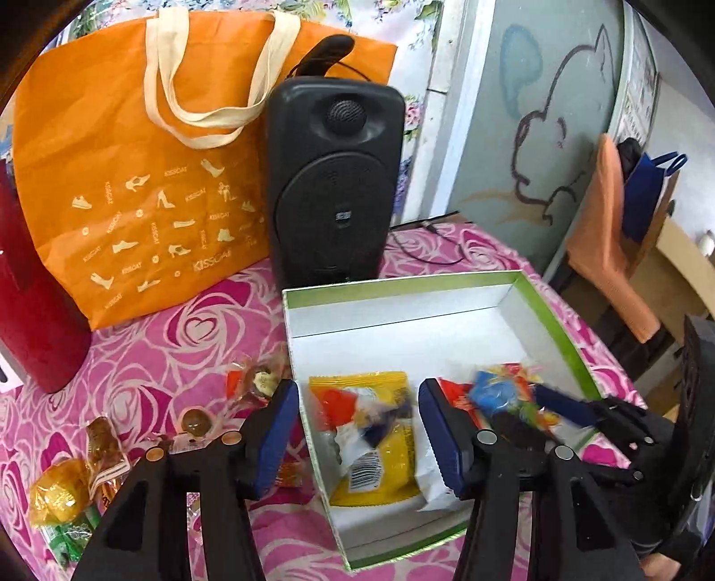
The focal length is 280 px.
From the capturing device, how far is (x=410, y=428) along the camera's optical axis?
187 millimetres

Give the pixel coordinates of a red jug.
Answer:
(27,304)

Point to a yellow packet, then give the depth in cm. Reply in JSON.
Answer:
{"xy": [384, 473], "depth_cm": 16.7}

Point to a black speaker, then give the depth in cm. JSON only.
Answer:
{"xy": [335, 178], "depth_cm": 20.3}

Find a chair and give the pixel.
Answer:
(612, 241)

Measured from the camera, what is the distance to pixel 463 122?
0.332 metres

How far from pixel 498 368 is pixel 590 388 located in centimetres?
11.3

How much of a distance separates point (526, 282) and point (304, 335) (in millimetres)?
264

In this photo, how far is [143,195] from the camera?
18.4 centimetres

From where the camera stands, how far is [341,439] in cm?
17.4

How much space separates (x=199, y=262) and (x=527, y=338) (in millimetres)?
398

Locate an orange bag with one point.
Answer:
[133, 178]

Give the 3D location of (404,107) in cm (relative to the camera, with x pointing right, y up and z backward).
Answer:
(3.9, 17.6, -18.5)

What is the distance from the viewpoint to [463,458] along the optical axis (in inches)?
2.68

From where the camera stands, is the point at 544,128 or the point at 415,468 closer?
the point at 415,468

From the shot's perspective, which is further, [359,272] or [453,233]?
[453,233]

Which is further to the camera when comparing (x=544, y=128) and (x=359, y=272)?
(x=544, y=128)

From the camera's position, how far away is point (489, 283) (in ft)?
0.961

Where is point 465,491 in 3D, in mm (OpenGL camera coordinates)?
(30, -50, -62)

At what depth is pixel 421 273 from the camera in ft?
1.185

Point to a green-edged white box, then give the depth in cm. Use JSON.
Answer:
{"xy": [554, 322], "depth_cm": 25.1}

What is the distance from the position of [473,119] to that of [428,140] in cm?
10.4

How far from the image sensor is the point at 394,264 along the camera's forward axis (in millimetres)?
365
